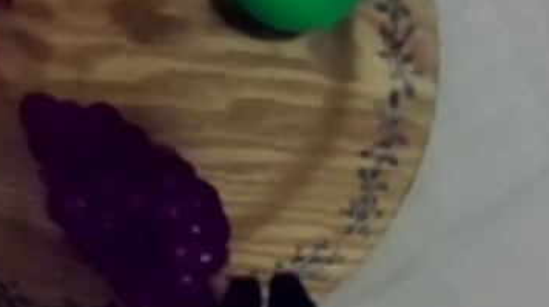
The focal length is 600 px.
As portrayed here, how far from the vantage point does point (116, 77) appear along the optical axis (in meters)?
0.29

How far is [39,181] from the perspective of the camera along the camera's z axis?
0.938 feet

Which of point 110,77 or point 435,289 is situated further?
point 435,289

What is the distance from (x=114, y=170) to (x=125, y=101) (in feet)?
0.19

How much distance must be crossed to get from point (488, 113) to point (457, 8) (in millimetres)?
66

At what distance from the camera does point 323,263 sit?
0.31m

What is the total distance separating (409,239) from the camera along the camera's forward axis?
33.5 cm

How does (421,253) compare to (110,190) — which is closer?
(110,190)

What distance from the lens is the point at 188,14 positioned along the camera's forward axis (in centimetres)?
30.2

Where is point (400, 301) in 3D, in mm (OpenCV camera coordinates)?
(73, 86, 335)

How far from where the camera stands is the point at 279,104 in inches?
12.31

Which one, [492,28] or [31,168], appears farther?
[492,28]

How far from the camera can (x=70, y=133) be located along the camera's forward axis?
252 millimetres

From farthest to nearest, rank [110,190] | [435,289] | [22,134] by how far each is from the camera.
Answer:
[435,289]
[22,134]
[110,190]

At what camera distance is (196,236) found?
25.8 cm

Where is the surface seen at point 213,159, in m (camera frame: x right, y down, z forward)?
(-0.031, 0.003, 0.306)

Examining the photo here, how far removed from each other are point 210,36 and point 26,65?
9.6 centimetres

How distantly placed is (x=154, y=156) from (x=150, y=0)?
0.09 meters

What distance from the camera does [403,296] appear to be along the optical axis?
0.34m

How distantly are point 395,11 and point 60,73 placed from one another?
0.594 feet

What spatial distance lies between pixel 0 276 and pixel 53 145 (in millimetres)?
80

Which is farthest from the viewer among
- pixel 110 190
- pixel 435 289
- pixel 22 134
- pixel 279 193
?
pixel 435 289

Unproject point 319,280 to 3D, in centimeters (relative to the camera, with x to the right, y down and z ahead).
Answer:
(2.4, 6.7, 31.2)
